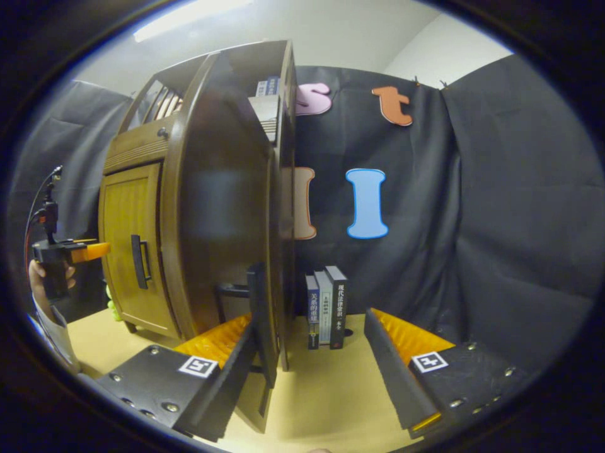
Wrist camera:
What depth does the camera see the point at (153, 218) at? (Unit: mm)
326 millimetres

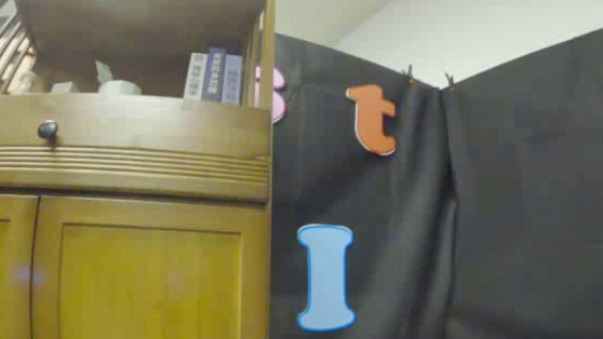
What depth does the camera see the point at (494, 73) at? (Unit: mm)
1100 millimetres

